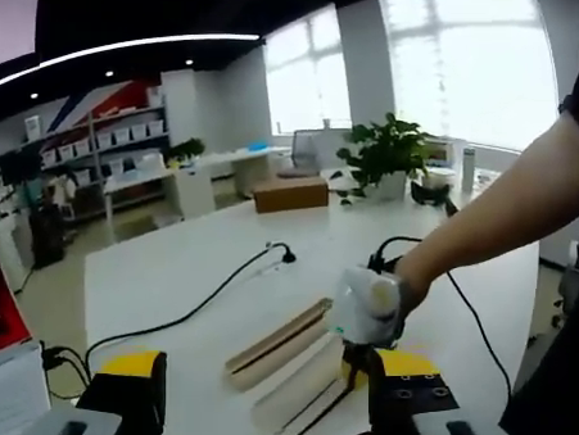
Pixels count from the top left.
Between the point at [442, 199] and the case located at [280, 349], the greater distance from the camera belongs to the point at [442, 199].
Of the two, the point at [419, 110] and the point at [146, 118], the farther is the point at [146, 118].
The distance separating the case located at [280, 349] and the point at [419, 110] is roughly 267 centimeters.
